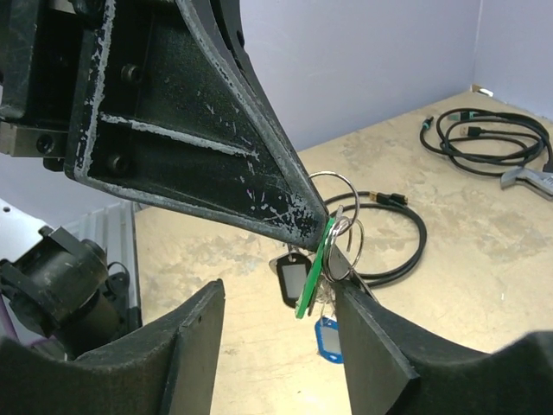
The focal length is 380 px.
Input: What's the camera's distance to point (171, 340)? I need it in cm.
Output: About 8.3 cm.
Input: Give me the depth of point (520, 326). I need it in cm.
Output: It's 35.4 cm away.
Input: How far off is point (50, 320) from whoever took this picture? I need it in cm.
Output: Roughly 35.1 cm from the viewpoint.
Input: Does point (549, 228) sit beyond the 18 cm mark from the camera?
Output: yes
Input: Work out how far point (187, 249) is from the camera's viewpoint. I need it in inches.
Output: That's 21.7 in.
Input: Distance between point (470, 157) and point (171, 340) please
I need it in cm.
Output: Approximately 57.2 cm.
